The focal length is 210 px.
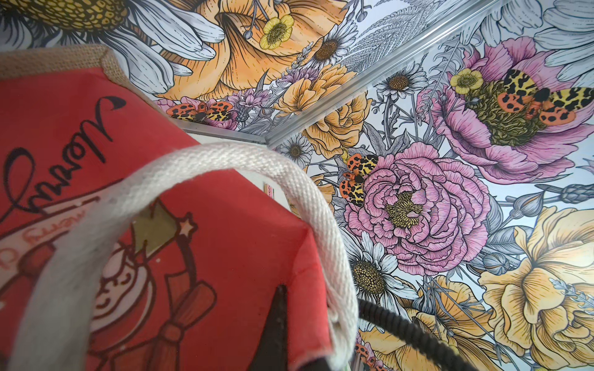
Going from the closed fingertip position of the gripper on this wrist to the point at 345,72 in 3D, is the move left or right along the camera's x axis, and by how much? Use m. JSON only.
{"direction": "right", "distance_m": 0.149}

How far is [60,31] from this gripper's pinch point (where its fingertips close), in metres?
0.342

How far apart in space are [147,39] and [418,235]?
71.7 centimetres

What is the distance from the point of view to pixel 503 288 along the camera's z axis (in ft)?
1.710

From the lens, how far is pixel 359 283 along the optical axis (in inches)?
26.70

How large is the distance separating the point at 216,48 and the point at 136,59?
0.361 ft

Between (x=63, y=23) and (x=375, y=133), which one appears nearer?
(x=63, y=23)

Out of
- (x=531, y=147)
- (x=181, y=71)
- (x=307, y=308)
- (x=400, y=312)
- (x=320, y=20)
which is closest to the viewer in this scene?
(x=307, y=308)

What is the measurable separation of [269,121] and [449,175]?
527mm

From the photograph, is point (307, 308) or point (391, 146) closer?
point (307, 308)

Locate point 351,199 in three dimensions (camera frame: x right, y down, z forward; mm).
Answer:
(198, 60, 673)

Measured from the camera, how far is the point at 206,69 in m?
0.356

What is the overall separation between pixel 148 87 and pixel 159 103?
1.88 inches

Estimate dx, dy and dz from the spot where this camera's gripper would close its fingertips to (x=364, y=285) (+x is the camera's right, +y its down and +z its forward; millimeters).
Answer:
(238, 269, 576)

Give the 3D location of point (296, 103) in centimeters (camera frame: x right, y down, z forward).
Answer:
(1.6, -21.1, 61.1)

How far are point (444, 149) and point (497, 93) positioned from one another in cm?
15.8

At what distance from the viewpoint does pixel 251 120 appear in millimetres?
601

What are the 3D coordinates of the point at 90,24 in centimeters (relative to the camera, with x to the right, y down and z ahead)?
(-22.0, -16.0, 22.8)

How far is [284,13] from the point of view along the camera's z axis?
1.053ft

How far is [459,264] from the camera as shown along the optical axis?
1.833 ft

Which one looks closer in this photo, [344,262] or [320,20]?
[344,262]

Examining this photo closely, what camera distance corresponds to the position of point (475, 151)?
52.8 cm

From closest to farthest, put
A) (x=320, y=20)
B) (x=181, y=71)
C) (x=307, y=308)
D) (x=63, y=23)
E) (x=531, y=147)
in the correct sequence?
(x=307, y=308) → (x=63, y=23) → (x=181, y=71) → (x=320, y=20) → (x=531, y=147)

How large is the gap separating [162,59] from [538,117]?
772 mm

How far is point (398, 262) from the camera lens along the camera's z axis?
624 millimetres

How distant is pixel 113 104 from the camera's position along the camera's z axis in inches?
5.43

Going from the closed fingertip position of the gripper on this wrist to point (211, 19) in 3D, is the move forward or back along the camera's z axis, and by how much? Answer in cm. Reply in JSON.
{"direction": "forward", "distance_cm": 18.5}
